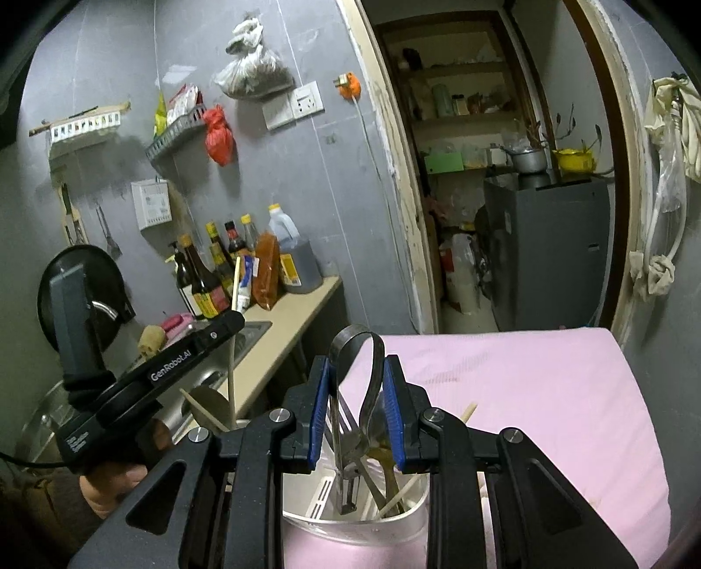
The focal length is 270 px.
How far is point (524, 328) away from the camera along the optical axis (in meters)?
1.043

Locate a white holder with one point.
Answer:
[412, 521]

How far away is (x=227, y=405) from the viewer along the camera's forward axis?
0.224 metres

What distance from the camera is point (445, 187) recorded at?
5.452 ft

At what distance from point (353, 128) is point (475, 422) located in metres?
0.644

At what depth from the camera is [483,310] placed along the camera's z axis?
1655 mm

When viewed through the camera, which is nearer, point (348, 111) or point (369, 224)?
point (348, 111)

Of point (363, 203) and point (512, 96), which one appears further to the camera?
point (512, 96)

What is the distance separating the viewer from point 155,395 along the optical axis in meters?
0.100

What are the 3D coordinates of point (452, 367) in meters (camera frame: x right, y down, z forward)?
(0.146, 0.105, 0.363)

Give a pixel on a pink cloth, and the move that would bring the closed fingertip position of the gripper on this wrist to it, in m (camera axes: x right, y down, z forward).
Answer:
(525, 394), offset (0.228, 0.093, 0.154)

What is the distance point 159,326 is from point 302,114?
752 millimetres

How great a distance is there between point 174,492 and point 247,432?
0.033 metres

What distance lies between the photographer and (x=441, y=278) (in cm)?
162.4

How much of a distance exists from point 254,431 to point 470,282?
168.7 centimetres

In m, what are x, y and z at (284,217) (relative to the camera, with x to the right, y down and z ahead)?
(-0.177, -0.204, 0.666)

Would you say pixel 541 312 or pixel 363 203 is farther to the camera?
pixel 541 312

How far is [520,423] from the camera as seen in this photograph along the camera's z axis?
0.250m

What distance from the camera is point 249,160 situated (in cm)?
67.5
